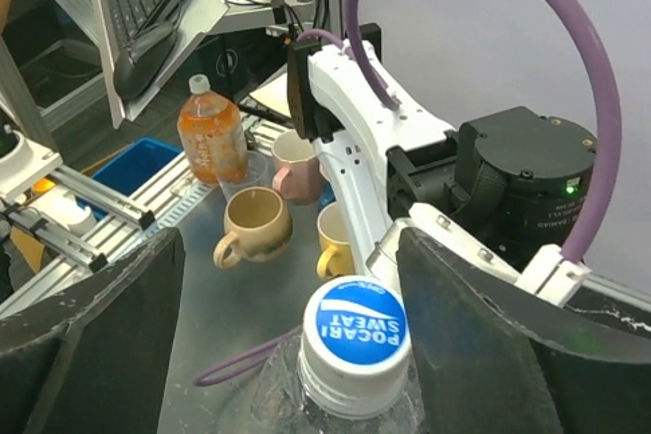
[request] In 'the cap near (355,352) is ___ the camera than the bottle near (208,125)', which phrase, farther from or closer to, would make the sentence wrong?
A: farther from
B: closer to
[reply] A
[request] If the cap near (355,352) is tapped gently on its right side as the camera sees it, so it shifts a bit, are the bottle near (208,125) and the cap near (355,352) further apart or closer together afterwards?
A: closer together
B: further apart
[reply] A
[request] Should I tell a person facing the camera to turn to their right from the cap near (355,352) to find the bottle near (208,125)?
A: no
B: yes
[reply] B
